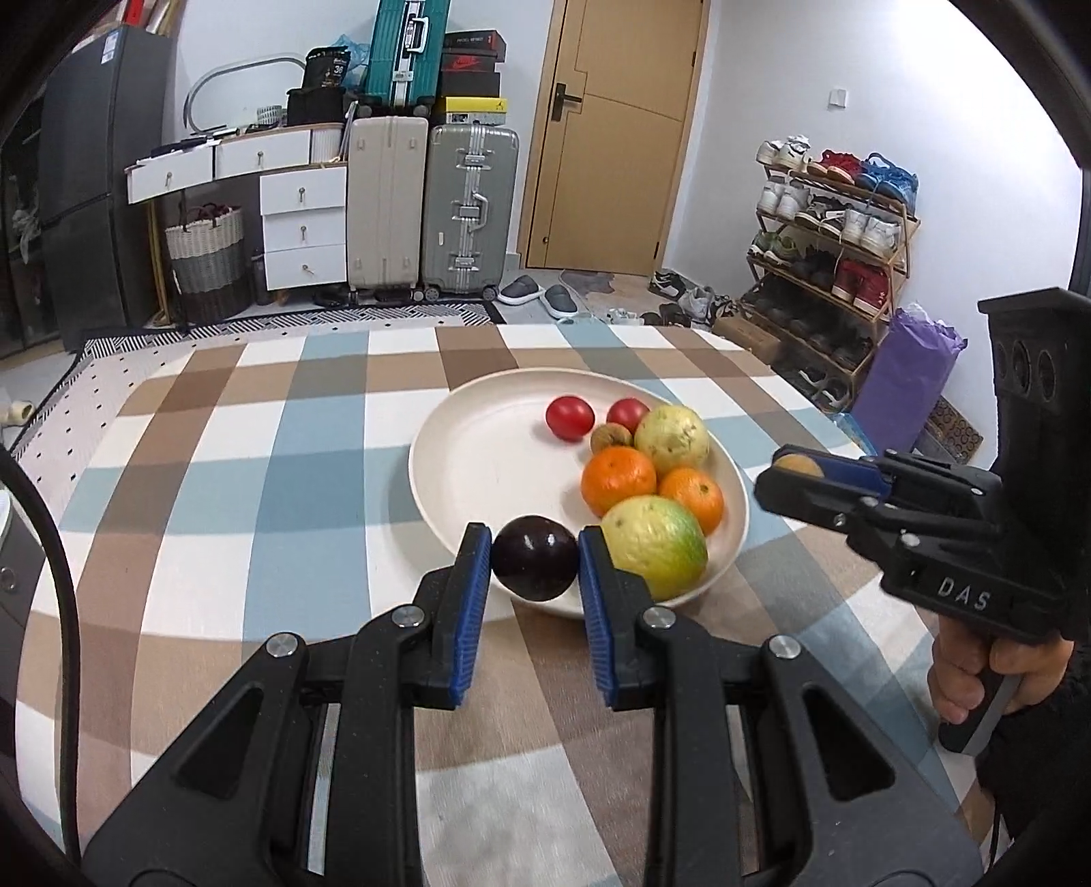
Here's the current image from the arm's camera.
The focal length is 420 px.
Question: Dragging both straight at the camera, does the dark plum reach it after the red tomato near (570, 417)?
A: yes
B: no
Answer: B

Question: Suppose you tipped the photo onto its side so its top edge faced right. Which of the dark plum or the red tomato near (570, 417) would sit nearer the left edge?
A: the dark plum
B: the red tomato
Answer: A

